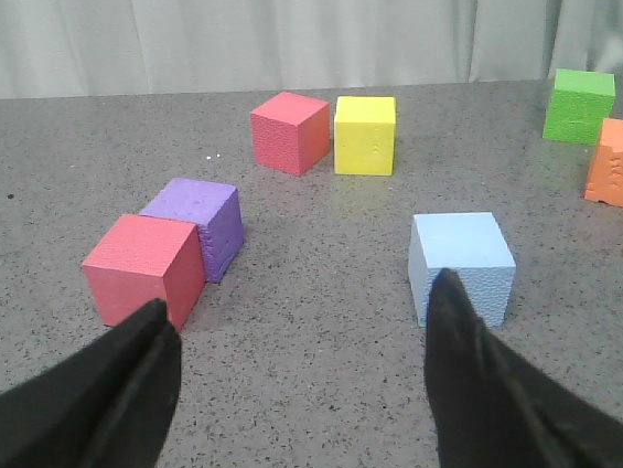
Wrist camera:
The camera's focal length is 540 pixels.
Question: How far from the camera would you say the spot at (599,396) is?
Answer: 13.8 inches.

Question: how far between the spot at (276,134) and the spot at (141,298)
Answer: 9.5 inches.

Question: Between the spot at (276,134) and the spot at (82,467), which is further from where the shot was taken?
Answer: The spot at (276,134).

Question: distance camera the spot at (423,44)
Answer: 28.2 inches.

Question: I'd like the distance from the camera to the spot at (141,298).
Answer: 15.0 inches.

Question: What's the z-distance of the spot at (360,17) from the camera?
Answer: 27.4 inches.

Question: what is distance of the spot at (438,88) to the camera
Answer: 29.0 inches.

